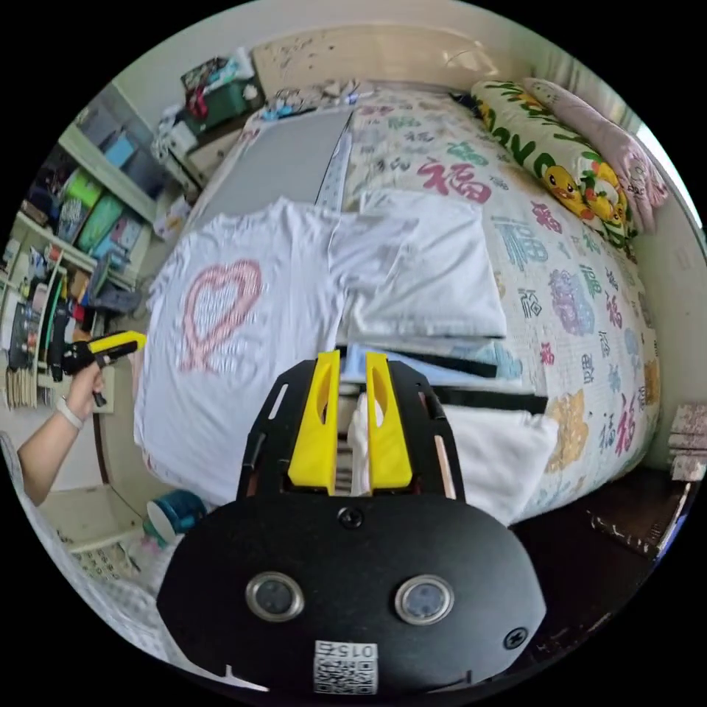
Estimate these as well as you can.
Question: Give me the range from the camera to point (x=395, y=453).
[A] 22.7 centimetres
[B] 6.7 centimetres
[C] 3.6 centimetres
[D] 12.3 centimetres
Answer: B

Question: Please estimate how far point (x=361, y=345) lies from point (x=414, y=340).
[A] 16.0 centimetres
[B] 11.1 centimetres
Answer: B

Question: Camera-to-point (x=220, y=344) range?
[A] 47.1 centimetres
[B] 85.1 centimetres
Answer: A

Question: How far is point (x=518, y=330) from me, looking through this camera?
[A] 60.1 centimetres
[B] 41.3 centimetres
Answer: B

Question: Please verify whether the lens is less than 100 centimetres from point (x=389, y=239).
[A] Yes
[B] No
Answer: A

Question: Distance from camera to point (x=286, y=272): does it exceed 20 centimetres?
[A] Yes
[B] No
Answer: A

